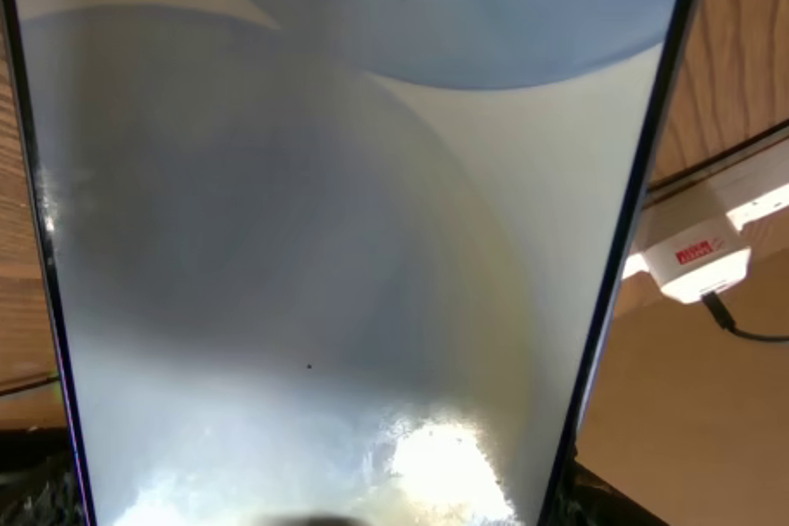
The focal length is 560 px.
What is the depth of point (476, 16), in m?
0.060
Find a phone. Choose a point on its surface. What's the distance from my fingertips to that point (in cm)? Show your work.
Where the fingertips would meet: pixel (319, 485), depth ≈ 9.5 cm
Phone: pixel (336, 149), depth ≈ 6.7 cm
Ahead = object depth - fingertip depth = 6.7 - 9.5 = -2.8 cm
Right of the fingertips ≈ 0.2 cm
Down from the fingertips ≈ -5.0 cm
Straight-line distance = √(ahead² + right² + down²) = √((-2.8)² + 0.2² + (-5.0)²) = 5.7 cm
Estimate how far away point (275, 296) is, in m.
0.074
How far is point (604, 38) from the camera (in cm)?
6.1
